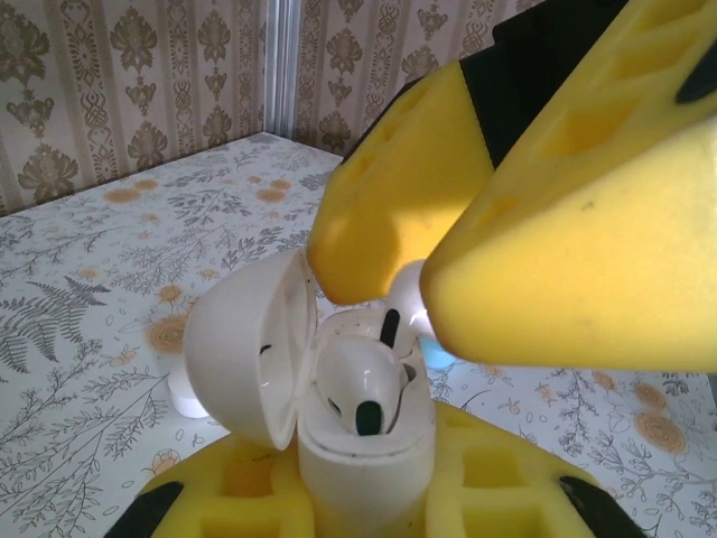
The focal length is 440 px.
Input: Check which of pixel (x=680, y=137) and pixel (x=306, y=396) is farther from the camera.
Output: Pixel (x=306, y=396).
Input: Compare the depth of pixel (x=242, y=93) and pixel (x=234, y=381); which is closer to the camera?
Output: Pixel (x=234, y=381).
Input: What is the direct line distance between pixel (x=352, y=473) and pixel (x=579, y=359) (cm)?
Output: 3.2 centimetres.
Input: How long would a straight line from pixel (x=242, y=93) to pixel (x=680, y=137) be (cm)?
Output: 80.0 centimetres.
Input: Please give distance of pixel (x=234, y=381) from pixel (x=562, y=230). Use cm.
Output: 4.3 centimetres.
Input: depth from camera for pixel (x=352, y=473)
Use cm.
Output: 5.5 centimetres.
